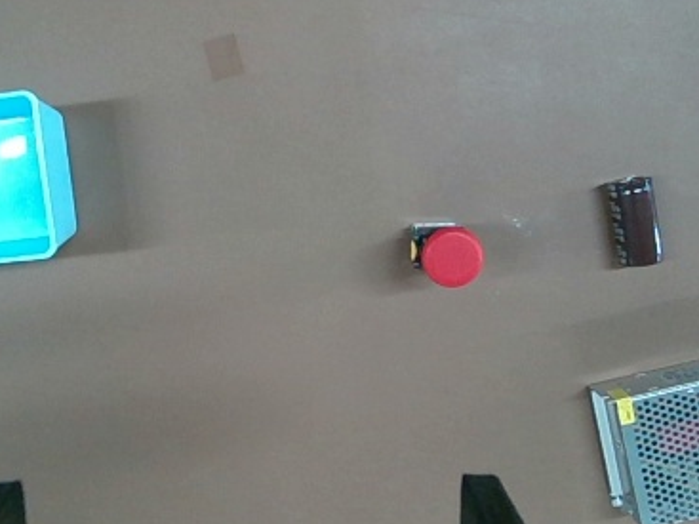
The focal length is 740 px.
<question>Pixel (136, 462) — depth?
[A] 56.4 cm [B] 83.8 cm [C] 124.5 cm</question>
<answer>[A] 56.4 cm</answer>
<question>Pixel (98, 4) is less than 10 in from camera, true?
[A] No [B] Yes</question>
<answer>[A] No</answer>
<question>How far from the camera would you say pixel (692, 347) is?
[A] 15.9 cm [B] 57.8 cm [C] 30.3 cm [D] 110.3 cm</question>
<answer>[B] 57.8 cm</answer>
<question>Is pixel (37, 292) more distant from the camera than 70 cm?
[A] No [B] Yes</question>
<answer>[A] No</answer>
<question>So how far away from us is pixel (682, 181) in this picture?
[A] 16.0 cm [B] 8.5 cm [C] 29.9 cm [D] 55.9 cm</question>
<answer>[D] 55.9 cm</answer>
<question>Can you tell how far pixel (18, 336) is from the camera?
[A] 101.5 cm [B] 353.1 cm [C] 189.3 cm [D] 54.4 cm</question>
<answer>[D] 54.4 cm</answer>
